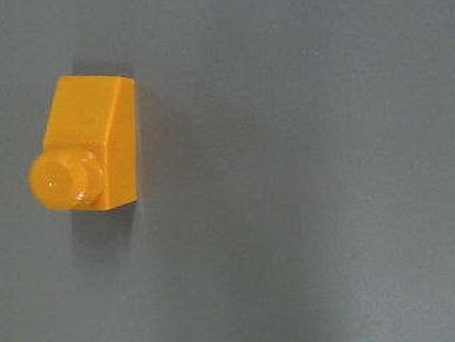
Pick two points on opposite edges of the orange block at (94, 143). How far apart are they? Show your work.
True span: about 4.4 cm
Opposite edges: (43, 143), (135, 143)
Apparent span = 135 - 43 = 92 px
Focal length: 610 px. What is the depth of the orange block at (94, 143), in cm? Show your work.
Distance from the camera = focal length * true span / apparent span = 610 * 4.4 / 92 = 29.2 cm
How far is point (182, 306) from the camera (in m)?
0.328
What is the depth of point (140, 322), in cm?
33.1
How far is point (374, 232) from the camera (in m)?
0.316
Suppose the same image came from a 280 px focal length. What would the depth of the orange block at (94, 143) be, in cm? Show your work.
Distance from the camera = focal length * true span / apparent span = 280 * 4.4 / 92 = 13.4 cm
